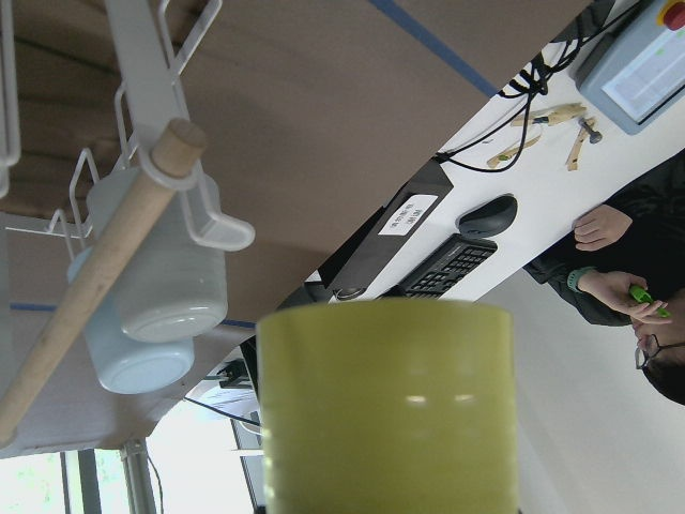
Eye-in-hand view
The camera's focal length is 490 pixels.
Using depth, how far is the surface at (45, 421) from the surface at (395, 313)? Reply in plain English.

That's roughly 28 in.

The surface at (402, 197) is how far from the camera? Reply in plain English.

About 24 in.

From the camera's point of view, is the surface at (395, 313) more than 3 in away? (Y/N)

Y.

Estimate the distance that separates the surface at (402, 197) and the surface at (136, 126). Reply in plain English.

Looks like 18 in.

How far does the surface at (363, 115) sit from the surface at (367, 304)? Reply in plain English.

It comes to 12 in.

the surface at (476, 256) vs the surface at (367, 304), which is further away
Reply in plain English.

The surface at (476, 256) is more distant.

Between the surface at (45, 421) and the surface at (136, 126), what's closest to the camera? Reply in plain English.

The closer one is the surface at (136, 126).

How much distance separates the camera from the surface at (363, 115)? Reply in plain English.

That's 17 in.

